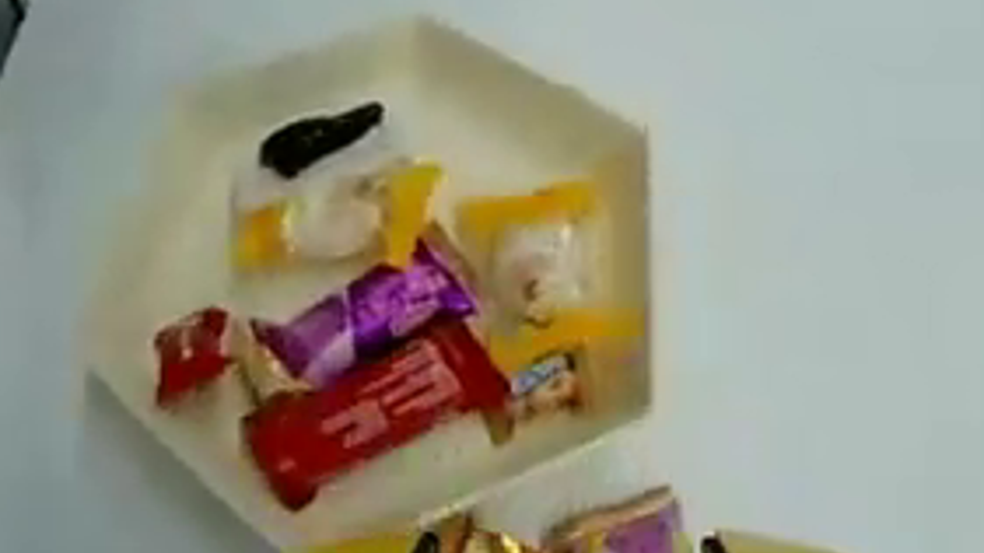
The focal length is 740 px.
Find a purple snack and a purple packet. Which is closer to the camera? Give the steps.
Purple snack: pixel (390, 302), depth ≈ 24.3 cm
Purple packet: pixel (614, 547), depth ≈ 21.4 cm
Depths: 21.4 < 24.3
Answer: purple packet
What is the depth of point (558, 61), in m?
0.350
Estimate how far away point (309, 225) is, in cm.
25.5
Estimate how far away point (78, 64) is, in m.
0.320
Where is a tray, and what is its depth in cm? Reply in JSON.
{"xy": [474, 110], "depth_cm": 31.2}
